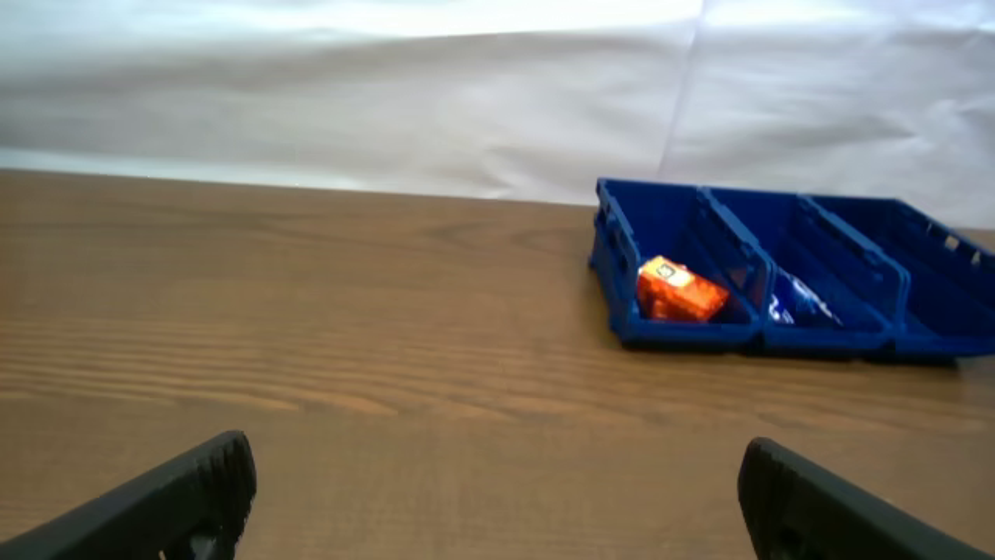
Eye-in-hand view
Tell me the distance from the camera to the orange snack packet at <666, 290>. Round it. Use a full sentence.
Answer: The orange snack packet at <666, 290> has a depth from the camera of 15 inches.
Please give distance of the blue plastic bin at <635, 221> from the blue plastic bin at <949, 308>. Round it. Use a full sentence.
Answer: Measured point to point, the blue plastic bin at <635, 221> and the blue plastic bin at <949, 308> are 10 inches apart.
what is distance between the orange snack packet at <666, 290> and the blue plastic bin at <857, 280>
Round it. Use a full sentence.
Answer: The 3D distance between the orange snack packet at <666, 290> and the blue plastic bin at <857, 280> comes to 6 inches.
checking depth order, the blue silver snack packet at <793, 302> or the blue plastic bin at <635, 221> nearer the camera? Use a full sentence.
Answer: Of the blue plastic bin at <635, 221> and the blue silver snack packet at <793, 302>, the one nearer the lens is the blue silver snack packet.
